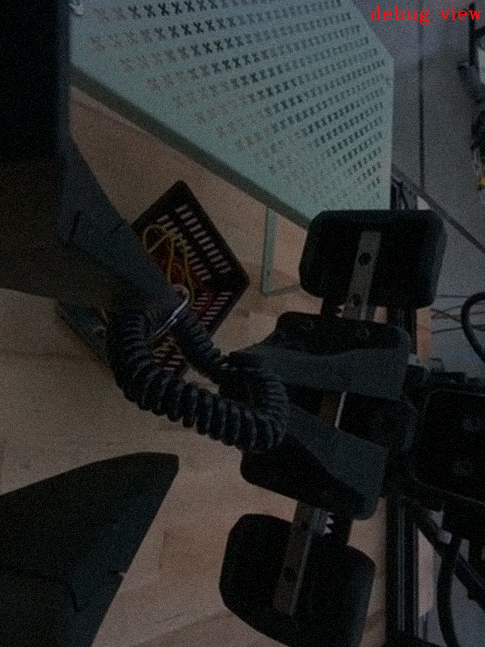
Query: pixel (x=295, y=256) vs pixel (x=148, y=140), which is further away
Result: pixel (x=295, y=256)
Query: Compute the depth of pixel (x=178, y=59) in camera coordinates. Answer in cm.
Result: 25 cm
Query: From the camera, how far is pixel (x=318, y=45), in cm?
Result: 36 cm
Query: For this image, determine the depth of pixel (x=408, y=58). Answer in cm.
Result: 327 cm
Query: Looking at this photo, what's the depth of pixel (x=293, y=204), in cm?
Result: 31 cm
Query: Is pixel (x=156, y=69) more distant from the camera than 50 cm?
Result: no
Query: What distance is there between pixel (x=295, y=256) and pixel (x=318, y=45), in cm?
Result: 25 cm
